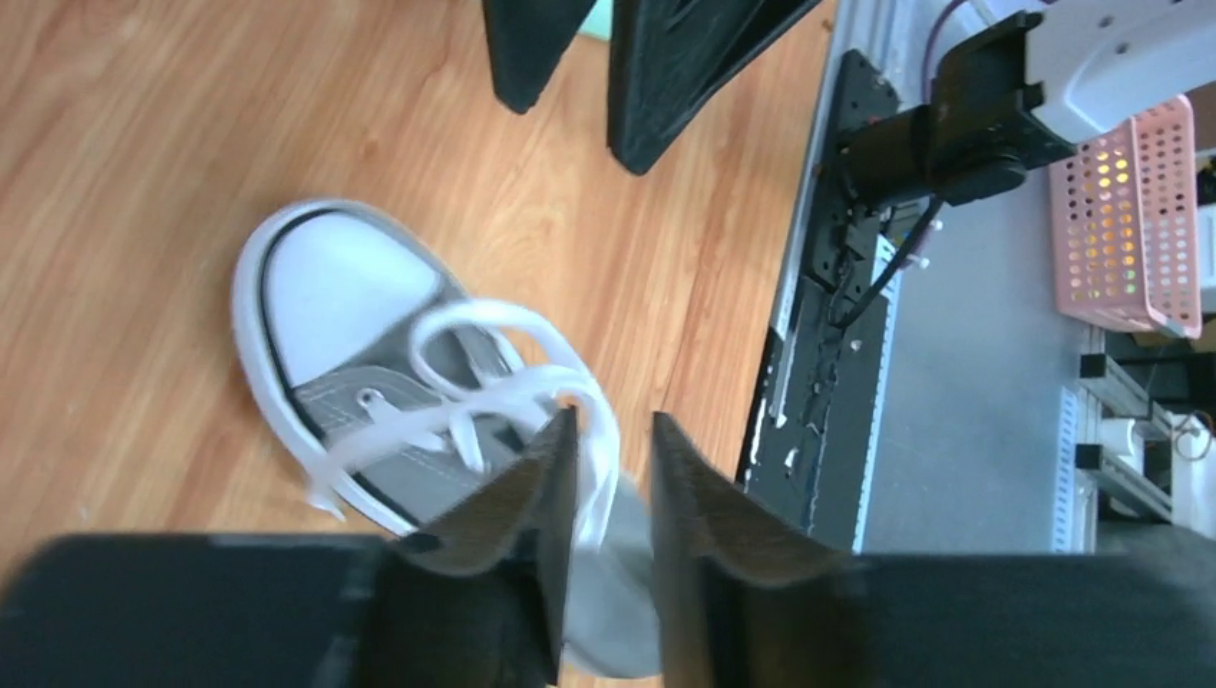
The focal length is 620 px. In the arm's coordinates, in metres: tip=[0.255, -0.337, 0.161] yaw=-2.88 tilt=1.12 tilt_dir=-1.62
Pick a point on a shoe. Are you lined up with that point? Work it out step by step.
Shoe: at (407, 404)
Going straight down, the gripper lands at: (461, 426)
Gap right in the picture: about -0.019 m
Gap up in the picture: about 0.008 m
Picture right, in the arm's axes = (cos(yaw), sin(yaw)) = (cos(-2.88), sin(-2.88)) = (-0.966, -0.259)
Picture up, in the arm's axes = (-sin(yaw), cos(yaw)) = (0.259, -0.966)
Move = gap right * picture right + gap up * picture up = -0.019 * (-0.966, -0.259) + 0.008 * (0.259, -0.966) = (0.020, -0.003) m
Target = tip + move = (0.255, -0.337) + (0.020, -0.003) = (0.275, -0.340) m
Length of the move = sqrt(0.020^2 + (-0.003)^2) = 0.02022 m
Lined up (within 0.02 m)? 0.02022 >= 0.02, so no
